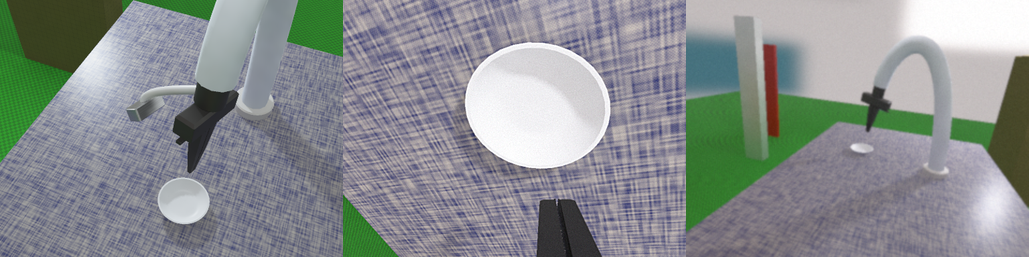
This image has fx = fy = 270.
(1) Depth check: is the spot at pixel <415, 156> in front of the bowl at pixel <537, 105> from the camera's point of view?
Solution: no
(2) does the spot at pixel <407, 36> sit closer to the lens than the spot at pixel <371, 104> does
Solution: yes
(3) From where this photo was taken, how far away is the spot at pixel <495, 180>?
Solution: ~0.252 metres
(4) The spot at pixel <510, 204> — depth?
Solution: ~0.268 metres
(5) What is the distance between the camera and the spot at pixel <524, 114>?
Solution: ~0.202 metres
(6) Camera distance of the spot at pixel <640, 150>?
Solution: ~0.208 metres
